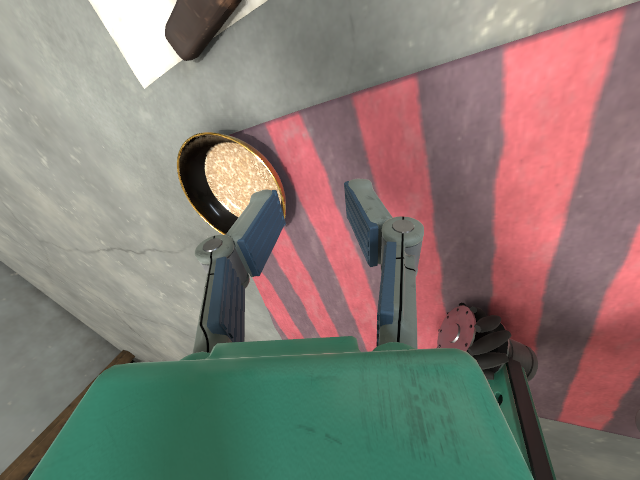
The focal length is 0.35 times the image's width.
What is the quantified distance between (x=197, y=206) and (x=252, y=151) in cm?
18.2

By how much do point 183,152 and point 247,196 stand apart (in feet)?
0.375

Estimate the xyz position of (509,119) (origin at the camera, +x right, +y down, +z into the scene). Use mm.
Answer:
(195, -124, 251)

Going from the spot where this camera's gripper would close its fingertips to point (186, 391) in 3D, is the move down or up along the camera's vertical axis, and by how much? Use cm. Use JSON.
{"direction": "down", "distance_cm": 3.9}

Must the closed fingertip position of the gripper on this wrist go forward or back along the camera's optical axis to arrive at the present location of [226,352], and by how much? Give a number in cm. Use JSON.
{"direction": "back", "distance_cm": 7.5}

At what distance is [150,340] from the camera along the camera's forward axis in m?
1.288

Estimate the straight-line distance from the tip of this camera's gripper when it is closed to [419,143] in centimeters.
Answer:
23.1

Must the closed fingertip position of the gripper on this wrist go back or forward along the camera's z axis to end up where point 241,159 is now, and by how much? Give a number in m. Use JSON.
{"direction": "forward", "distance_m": 0.261}

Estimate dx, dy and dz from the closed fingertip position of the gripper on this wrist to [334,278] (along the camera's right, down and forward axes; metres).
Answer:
(0.033, 0.091, 0.367)

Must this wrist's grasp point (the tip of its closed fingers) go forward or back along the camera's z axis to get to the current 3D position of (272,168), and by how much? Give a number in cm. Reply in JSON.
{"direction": "forward", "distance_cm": 21.9}

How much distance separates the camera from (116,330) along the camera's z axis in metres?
1.404

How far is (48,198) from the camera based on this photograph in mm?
696

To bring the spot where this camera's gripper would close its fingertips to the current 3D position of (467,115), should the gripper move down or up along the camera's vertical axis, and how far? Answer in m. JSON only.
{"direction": "up", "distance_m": 0.119}

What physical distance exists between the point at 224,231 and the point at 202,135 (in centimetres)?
17.1

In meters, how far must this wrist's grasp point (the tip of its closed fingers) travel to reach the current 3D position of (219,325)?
0.072

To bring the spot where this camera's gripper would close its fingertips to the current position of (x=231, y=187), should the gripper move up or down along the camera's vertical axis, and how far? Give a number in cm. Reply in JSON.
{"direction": "up", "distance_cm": 7.9}

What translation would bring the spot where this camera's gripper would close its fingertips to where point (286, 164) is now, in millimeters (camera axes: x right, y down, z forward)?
(-47, -101, 243)

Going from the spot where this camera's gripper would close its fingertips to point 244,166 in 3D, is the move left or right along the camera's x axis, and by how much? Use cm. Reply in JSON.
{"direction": "left", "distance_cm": 11.8}

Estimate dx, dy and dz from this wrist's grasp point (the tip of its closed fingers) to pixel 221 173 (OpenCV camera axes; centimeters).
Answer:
(-16.5, -10.0, 29.3)

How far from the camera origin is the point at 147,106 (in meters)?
0.393
